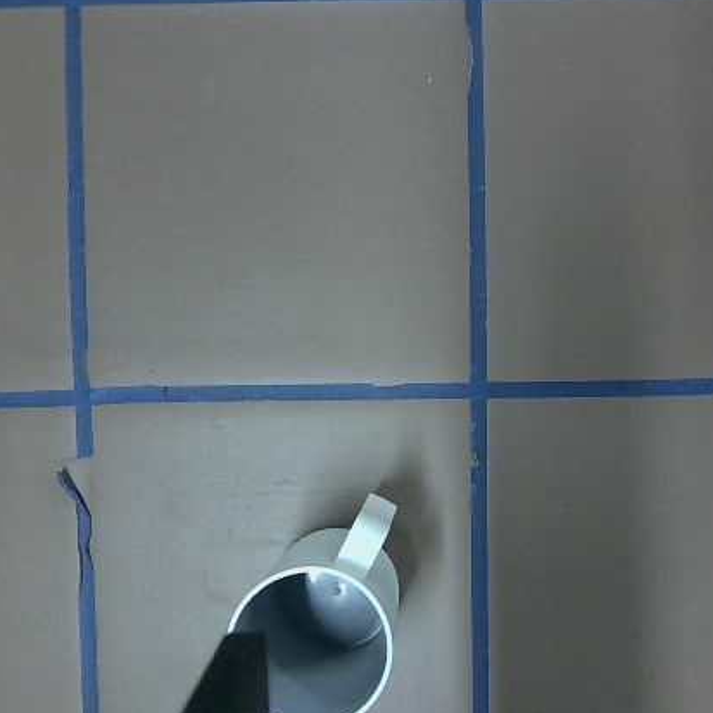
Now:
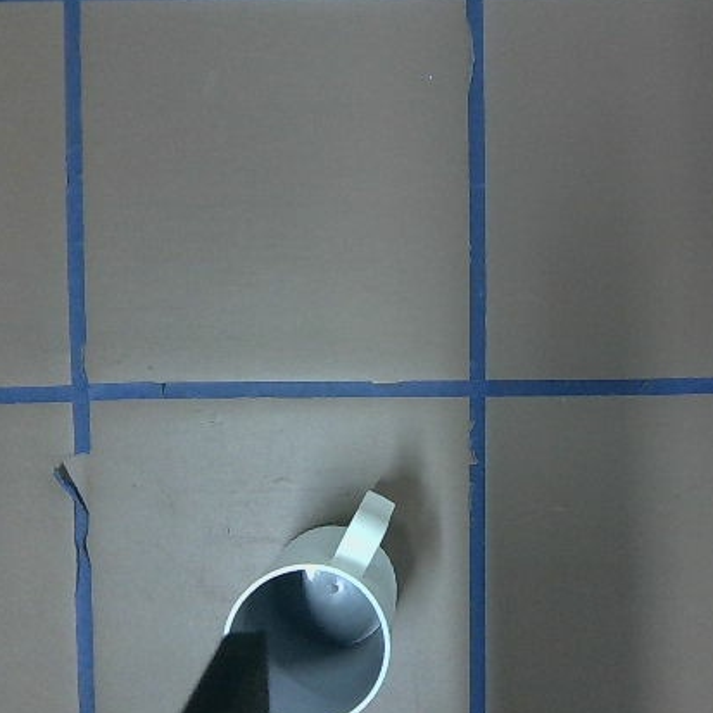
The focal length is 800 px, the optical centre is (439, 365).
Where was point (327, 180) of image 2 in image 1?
[327, 183]
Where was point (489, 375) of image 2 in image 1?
[490, 377]
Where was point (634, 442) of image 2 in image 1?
[635, 443]
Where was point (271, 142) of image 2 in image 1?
[272, 146]
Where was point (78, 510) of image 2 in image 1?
[81, 513]
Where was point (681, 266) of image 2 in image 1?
[681, 267]
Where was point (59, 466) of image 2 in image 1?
[62, 470]
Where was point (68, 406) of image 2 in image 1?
[70, 410]
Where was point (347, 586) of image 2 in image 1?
[350, 588]
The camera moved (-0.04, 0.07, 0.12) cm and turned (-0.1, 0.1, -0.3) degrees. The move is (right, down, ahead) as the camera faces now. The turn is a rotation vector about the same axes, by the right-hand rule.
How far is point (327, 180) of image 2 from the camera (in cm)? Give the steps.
In image 1: (327, 183)
Lens distortion: small
With the camera's turn undone = (327, 183) rotated by (0.1, -0.1, 0.3) degrees = (326, 181)
Parallax in x = 326 − 327 = -1 px, too small to triangulate
Depth ≈ 48.2 cm
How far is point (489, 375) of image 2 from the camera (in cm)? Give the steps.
In image 1: (490, 377)
Lens distortion: small
With the camera's turn undone = (490, 377) rotated by (0.1, -0.1, 0.3) degrees = (489, 376)
Parallax in y = 376 − 375 = 1 px, too small to triangulate
Depth ≈ 48.6 cm
